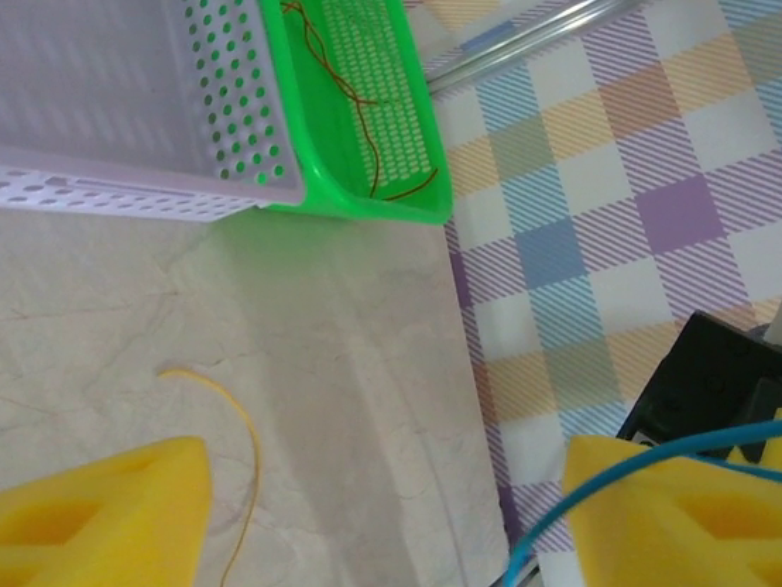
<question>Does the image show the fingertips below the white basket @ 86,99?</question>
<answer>Yes.</answer>
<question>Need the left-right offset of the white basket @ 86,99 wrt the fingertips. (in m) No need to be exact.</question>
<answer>0.18 meters left.</answer>
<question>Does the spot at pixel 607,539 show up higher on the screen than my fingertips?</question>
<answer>No.</answer>
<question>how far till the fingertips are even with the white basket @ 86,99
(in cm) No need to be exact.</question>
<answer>Roughly 28 centimeters.</answer>
